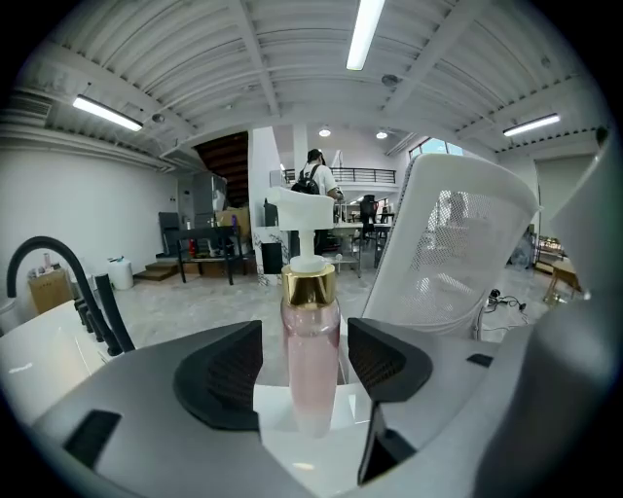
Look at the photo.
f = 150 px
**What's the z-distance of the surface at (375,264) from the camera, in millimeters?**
2536 millimeters.

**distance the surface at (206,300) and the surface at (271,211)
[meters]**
1.657 meters.

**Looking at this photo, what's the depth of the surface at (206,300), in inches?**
60.1 inches.

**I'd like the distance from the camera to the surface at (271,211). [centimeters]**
241.3 centimeters.

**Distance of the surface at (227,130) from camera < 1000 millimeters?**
No.

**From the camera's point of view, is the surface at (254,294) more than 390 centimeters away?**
No.

